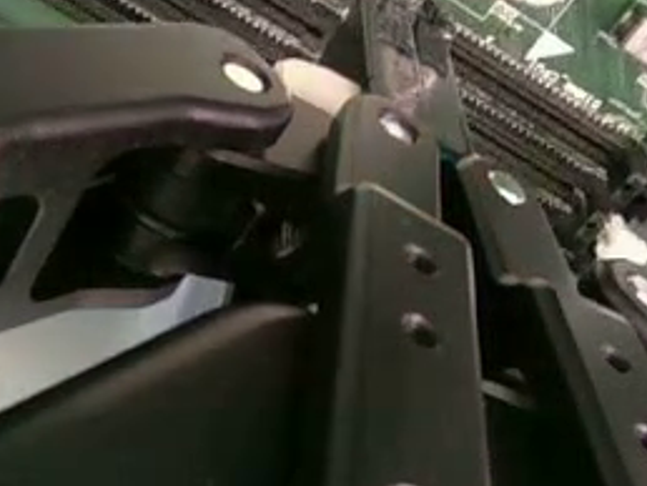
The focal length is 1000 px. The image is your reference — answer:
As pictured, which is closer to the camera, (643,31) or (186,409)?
(186,409)

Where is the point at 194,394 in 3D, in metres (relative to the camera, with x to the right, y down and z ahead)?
(-0.011, 0.012, 0.081)

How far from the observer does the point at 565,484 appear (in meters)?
0.093

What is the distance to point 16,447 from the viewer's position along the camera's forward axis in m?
0.068

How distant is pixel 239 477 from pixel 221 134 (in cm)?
4.7

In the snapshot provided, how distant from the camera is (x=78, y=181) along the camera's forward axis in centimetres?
10.1

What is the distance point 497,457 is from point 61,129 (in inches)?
2.03

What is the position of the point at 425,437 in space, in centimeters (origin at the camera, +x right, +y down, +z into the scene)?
(0.8, 1.5, 7.9)

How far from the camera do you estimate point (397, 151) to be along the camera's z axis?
0.124 metres

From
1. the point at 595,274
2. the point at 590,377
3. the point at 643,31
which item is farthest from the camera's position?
the point at 643,31

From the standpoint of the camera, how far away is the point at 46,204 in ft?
0.329

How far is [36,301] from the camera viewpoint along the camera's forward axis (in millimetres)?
107

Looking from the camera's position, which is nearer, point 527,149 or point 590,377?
point 590,377

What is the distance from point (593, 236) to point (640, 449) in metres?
0.104

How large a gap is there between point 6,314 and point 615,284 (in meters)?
0.077

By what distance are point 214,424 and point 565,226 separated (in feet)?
0.439

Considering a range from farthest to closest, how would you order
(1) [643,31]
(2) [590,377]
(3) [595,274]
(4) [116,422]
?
(1) [643,31] → (3) [595,274] → (2) [590,377] → (4) [116,422]

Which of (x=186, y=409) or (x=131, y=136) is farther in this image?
(x=131, y=136)

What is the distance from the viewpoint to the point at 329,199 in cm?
11.1

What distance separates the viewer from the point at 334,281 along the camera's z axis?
95 millimetres

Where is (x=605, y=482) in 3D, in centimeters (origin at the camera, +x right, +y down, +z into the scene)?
(2.5, 2.1, 8.8)

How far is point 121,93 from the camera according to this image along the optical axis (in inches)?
4.03
